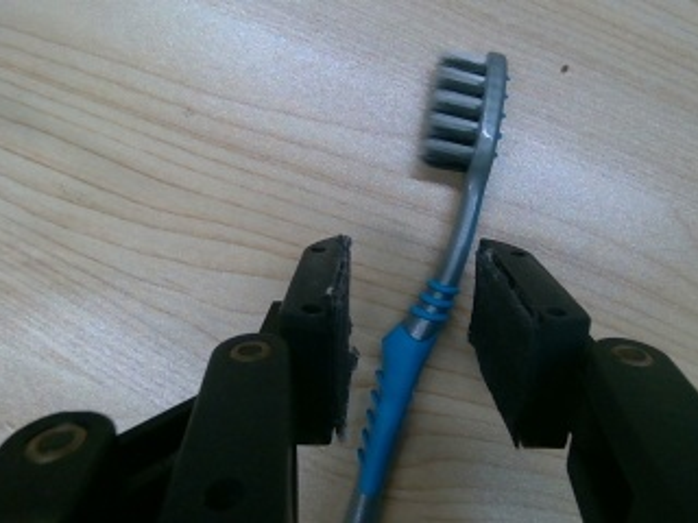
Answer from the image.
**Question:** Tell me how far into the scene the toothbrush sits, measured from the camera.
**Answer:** About 0.108 metres.

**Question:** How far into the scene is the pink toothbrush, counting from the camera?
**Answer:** I don't see any pink toothbrush in this image.

